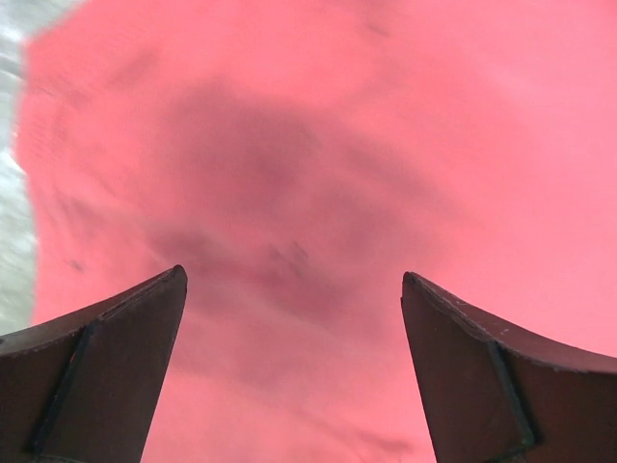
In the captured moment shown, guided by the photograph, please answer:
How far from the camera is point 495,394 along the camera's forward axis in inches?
2.94

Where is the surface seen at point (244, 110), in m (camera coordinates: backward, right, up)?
(-0.172, -0.029, 0.056)

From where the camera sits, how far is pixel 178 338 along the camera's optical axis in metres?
0.20

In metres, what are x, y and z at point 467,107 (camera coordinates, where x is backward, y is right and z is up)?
(-0.199, 0.085, 0.067)

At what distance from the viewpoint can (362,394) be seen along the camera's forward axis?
24.9cm

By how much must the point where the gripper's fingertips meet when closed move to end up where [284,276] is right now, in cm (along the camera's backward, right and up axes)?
(-5.7, -0.6, -0.5)

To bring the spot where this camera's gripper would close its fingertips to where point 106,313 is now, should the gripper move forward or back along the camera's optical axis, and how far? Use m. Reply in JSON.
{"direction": "back", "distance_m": 0.053}

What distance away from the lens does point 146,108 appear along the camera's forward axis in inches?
6.38

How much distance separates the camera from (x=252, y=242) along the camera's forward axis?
0.638 ft

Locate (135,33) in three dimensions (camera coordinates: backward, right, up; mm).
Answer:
(-151, -70, 81)

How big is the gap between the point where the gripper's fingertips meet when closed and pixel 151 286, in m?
0.05

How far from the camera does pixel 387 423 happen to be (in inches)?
10.38

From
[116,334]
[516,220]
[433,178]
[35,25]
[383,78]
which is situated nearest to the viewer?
[116,334]

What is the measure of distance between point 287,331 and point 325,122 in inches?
4.62

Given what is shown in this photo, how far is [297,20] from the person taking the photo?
0.542 ft

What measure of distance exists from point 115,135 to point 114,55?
32mm

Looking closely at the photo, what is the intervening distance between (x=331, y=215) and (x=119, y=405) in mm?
132

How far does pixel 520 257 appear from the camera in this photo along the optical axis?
24.3 cm

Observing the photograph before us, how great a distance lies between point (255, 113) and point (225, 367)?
14.1 centimetres

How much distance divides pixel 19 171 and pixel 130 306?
0.10 metres

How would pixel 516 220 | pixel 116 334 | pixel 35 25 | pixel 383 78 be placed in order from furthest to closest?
pixel 516 220
pixel 383 78
pixel 35 25
pixel 116 334

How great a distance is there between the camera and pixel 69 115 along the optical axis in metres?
0.15

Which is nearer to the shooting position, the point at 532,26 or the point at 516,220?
the point at 532,26

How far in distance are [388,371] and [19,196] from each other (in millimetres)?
225

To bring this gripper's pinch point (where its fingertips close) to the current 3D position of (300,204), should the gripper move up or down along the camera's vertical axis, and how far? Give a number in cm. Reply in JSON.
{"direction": "up", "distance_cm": 3.3}

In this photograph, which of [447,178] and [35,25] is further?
[447,178]

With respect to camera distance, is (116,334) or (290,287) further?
(290,287)
